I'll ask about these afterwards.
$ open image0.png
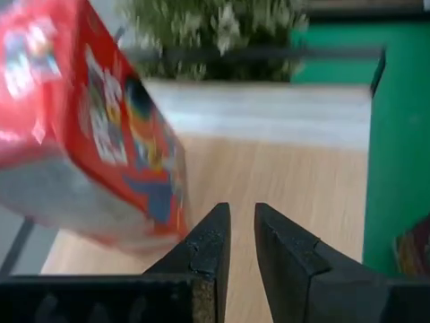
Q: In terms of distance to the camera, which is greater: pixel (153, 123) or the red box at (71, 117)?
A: Pixel (153, 123).
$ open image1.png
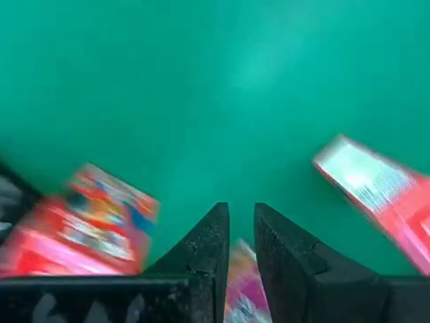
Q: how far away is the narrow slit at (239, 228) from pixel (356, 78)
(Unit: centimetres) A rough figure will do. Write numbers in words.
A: Twenty centimetres.
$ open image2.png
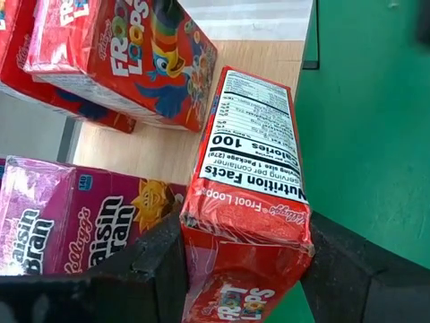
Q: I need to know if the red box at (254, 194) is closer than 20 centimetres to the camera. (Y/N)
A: Y.
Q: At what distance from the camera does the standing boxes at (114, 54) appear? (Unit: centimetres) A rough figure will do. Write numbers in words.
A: Fourteen centimetres.
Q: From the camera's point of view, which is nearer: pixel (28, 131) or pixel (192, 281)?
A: Pixel (192, 281).
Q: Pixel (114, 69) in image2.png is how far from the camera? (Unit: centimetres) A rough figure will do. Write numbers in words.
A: Fourteen centimetres.
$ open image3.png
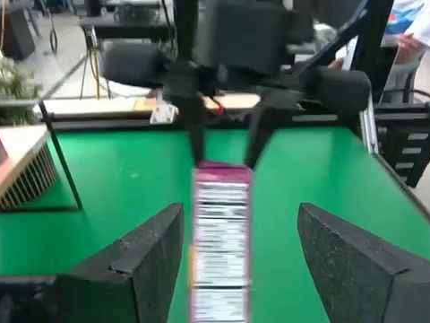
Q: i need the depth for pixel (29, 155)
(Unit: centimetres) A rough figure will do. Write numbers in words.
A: Thirty-two centimetres.
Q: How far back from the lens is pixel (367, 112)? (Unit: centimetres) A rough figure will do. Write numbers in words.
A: Fifty-nine centimetres.
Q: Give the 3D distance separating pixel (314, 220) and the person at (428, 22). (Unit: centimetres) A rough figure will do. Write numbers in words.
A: One hundred forty-one centimetres.
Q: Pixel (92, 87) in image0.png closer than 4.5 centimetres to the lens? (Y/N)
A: N.
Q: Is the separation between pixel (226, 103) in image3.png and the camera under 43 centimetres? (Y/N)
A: N.
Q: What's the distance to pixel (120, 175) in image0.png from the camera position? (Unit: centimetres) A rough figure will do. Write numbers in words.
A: Eleven centimetres.
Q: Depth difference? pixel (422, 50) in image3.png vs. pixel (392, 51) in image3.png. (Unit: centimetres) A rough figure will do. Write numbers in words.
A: Twenty-two centimetres.
